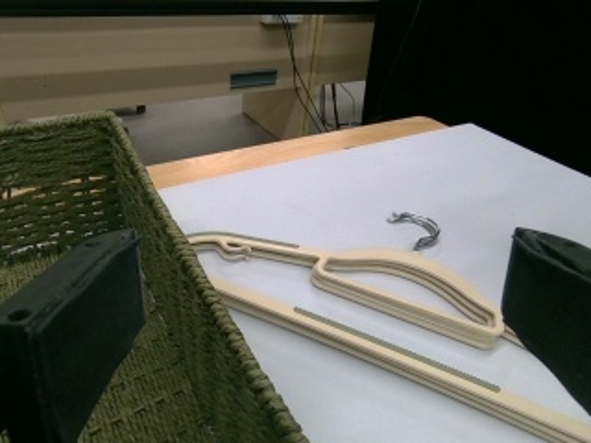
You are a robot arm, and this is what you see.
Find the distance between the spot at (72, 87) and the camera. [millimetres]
1277 mm
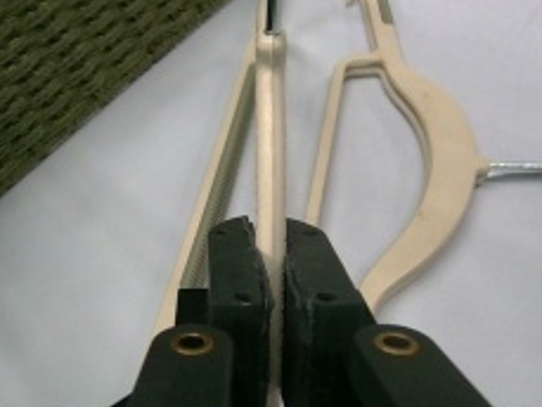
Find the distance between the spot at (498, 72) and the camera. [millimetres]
272 mm
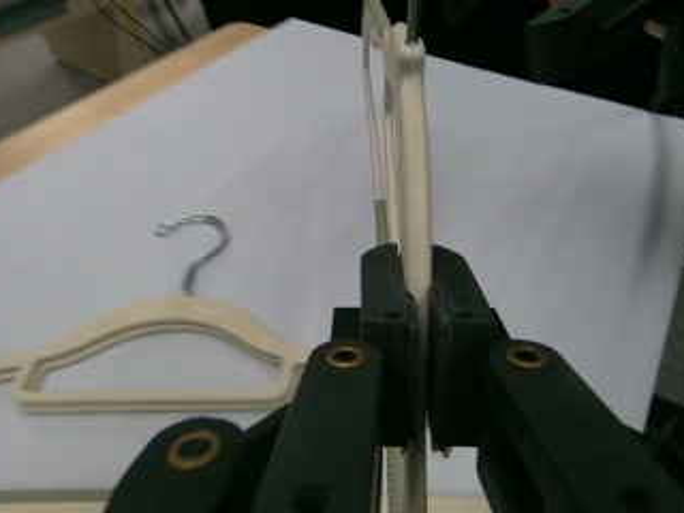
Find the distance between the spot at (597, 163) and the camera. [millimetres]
385 mm
